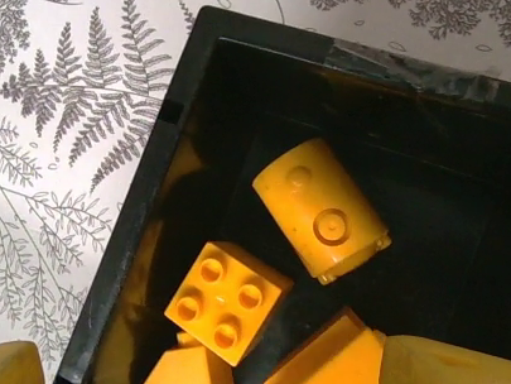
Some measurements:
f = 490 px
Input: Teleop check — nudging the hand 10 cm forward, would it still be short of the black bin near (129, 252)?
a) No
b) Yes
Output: a
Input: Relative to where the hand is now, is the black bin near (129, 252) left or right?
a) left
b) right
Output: a
